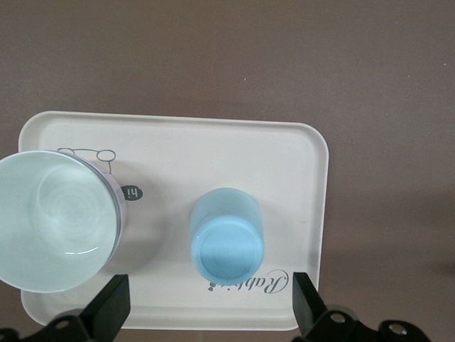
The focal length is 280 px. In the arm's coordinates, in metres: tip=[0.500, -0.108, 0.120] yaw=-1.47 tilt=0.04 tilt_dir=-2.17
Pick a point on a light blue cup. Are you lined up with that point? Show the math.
Light blue cup: pixel (226, 217)
Where the gripper would land: (214, 251)
Offset right in the picture ~ 0.009 m
Offset up in the picture ~ 0.024 m
Picture right, in the arm's axes = (cos(yaw), sin(yaw)) = (cos(-1.47), sin(-1.47)) = (0.101, -0.995)
Picture up, in the arm's axes = (-sin(yaw), cos(yaw)) = (0.995, 0.101)
Move = offset right * picture right + offset up * picture up = 0.009 * (0.101, -0.995) + 0.024 * (0.995, 0.101) = (0.025, -0.007) m
New position = tip + move = (0.500, -0.108) + (0.025, -0.007) = (0.525, -0.115) m
Length of the move = sqrt(0.025**2 + (-0.007)**2) = 0.026 m
Lined up (within 0.02 m)? 0.026 >= 0.02, so no
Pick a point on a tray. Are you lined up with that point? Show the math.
Tray: pixel (168, 160)
Where the gripper would land: (214, 251)
Offset right in the picture ~ -0.048 m
Offset up in the picture ~ 0.063 m
Picture right, in the arm's axes = (cos(yaw), sin(yaw)) = (cos(-1.47), sin(-1.47)) = (0.101, -0.995)
Picture up, in the arm's axes = (-sin(yaw), cos(yaw)) = (0.995, 0.101)
Move = offset right * picture right + offset up * picture up = -0.048 * (0.101, -0.995) + 0.063 * (0.995, 0.101) = (0.058, 0.054) m
New position = tip + move = (0.500, -0.108) + (0.058, 0.054) = (0.558, -0.054) m
Length of the move = sqrt(0.058**2 + 0.054**2) = 0.079 m
Lined up (within 0.02 m)? 0.079 >= 0.02, so no
